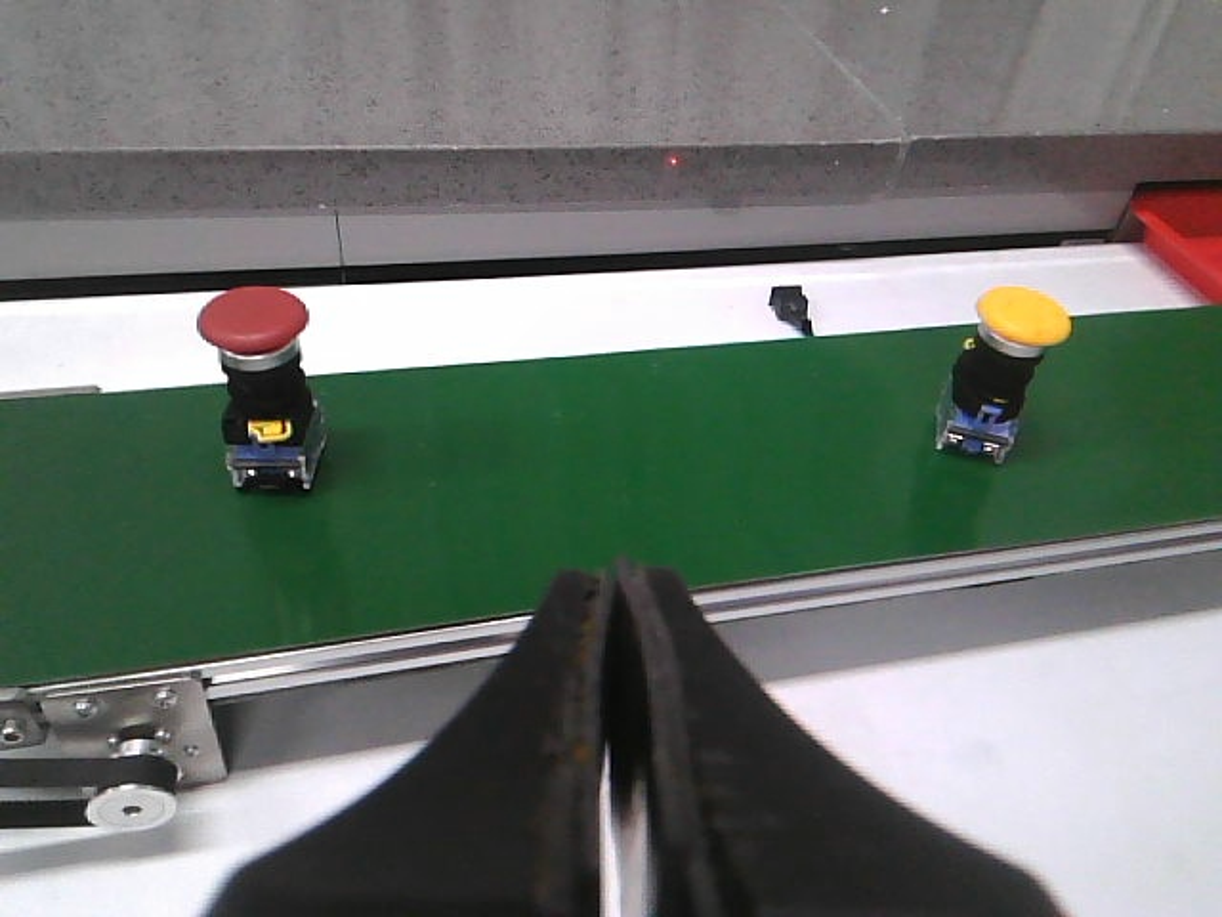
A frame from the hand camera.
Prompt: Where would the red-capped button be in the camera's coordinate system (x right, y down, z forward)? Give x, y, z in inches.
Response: (-5.1, -1.3, 13.1)

